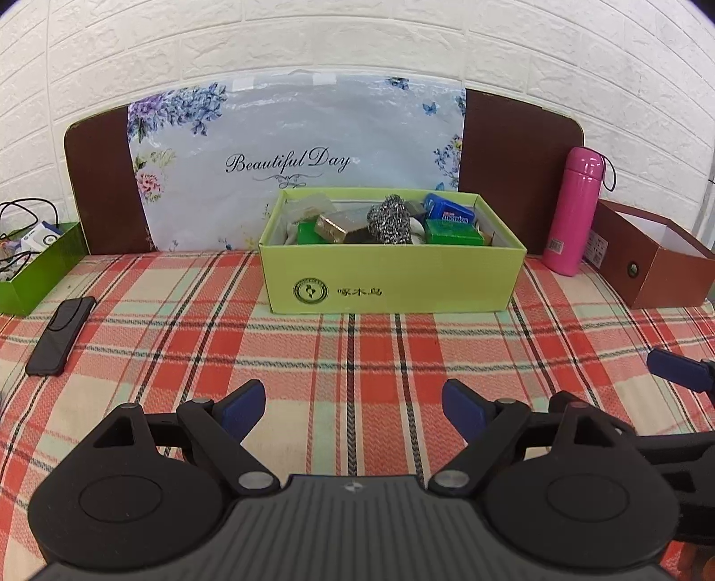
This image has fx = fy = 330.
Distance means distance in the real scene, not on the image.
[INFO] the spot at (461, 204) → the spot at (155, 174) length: 456mm
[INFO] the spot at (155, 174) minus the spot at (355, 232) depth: 77mm
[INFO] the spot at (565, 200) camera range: 399mm
